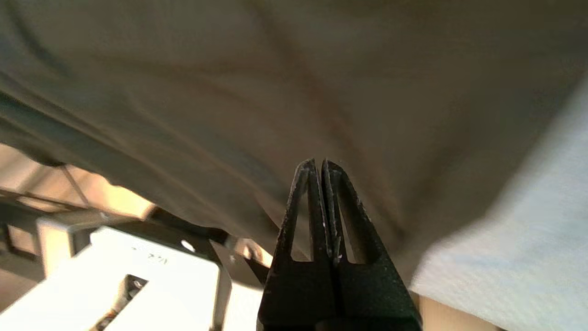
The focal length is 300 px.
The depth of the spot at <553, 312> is 0.191 metres.
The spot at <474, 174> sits 0.143 metres from the camera.
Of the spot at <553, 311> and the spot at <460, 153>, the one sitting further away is the spot at <553, 311>.
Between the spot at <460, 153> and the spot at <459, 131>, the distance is 0.011 metres.
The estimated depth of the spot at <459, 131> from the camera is 0.136 metres.
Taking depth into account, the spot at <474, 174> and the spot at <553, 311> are 0.130 metres apart.
